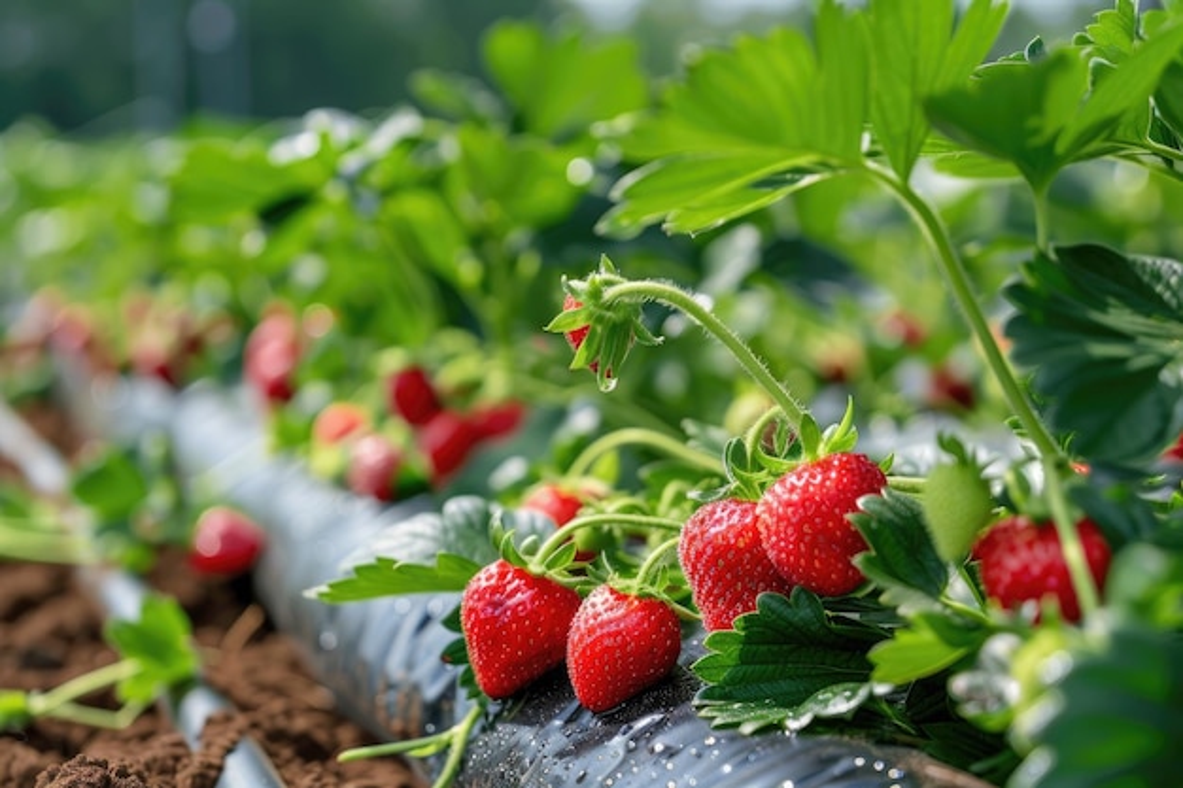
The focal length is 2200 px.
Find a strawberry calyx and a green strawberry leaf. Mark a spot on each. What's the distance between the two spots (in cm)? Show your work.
Strawberry calyx: pixel (601, 324), depth ~ 58.7 cm
Green strawberry leaf: pixel (785, 664), depth ~ 59.0 cm
Gap in the image plane ~ 10.4 cm
Depth gap = 59.0 - 58.7 = 0.3 cm
Total distance = sqrt(gap in the image plane**2 + depth gap**2) = sqrt(10.4**2 + 0.3**2) = 10.4 cm
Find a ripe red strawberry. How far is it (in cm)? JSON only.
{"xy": [819, 522], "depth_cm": 56.9}
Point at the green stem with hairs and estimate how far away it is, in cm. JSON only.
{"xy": [1006, 376], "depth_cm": 55.2}
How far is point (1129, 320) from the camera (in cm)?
53.8
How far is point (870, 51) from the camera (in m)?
0.552
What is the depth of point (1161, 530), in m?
0.508
